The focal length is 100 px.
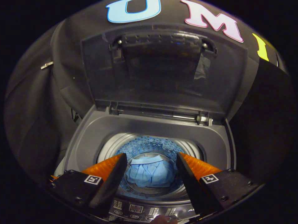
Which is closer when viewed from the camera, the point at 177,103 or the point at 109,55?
the point at 109,55

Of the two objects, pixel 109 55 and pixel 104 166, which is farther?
pixel 109 55

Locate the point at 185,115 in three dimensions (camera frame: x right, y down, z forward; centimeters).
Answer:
(9.1, 0.9, 24.2)

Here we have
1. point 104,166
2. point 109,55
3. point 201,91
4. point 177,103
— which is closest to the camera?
point 104,166

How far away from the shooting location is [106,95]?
0.237 m

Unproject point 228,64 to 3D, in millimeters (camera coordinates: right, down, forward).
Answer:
(154, -112, 131)

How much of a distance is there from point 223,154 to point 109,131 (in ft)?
1.023

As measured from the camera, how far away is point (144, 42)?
0.448 feet

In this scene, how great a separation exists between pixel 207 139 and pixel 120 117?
238mm

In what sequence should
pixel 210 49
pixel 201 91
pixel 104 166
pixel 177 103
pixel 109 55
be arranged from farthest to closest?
pixel 177 103
pixel 201 91
pixel 109 55
pixel 210 49
pixel 104 166

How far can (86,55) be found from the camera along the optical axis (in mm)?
160

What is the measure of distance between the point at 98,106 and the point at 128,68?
158 mm

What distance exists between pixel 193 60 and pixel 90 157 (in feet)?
1.111

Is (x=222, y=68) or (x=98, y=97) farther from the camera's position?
(x=98, y=97)

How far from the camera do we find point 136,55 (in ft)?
0.520

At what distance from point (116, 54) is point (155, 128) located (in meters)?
0.218

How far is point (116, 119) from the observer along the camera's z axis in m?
0.255

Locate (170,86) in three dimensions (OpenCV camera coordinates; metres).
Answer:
(0.043, -0.058, 0.196)

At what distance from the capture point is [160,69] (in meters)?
0.173

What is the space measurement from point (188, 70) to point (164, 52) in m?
0.058

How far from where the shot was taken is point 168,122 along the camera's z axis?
0.239m

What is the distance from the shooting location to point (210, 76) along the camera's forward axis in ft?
0.532

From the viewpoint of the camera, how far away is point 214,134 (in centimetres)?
21.5
